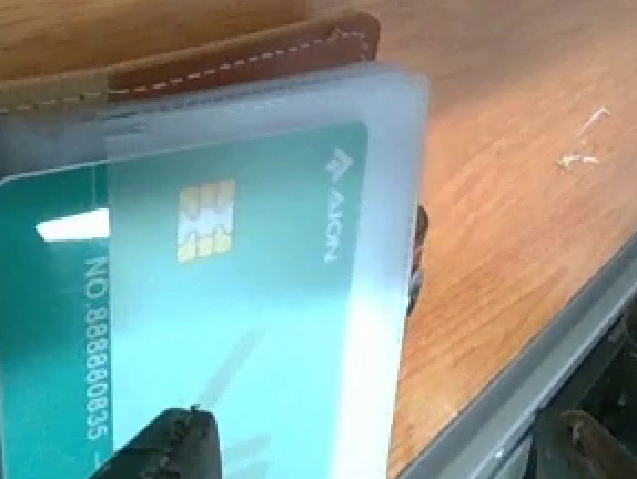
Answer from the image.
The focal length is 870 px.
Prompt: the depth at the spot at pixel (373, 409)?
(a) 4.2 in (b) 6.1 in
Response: b

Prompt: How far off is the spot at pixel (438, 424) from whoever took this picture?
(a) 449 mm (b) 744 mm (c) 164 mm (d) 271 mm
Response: d

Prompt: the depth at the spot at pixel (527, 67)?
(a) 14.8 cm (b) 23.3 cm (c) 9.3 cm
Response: b

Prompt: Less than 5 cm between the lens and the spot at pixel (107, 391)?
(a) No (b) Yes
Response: a

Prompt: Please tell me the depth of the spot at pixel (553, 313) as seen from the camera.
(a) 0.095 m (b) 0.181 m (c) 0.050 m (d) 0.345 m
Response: d

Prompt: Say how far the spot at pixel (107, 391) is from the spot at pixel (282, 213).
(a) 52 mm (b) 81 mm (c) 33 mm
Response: c

